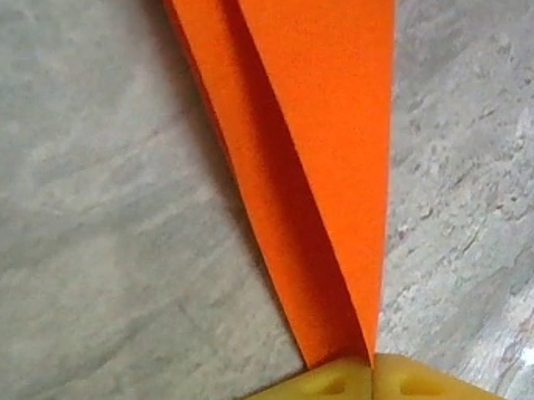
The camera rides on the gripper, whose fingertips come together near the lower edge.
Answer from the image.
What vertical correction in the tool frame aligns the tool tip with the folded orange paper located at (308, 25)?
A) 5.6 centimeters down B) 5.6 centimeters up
B
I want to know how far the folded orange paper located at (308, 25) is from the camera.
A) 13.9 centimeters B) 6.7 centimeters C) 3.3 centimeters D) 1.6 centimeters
B
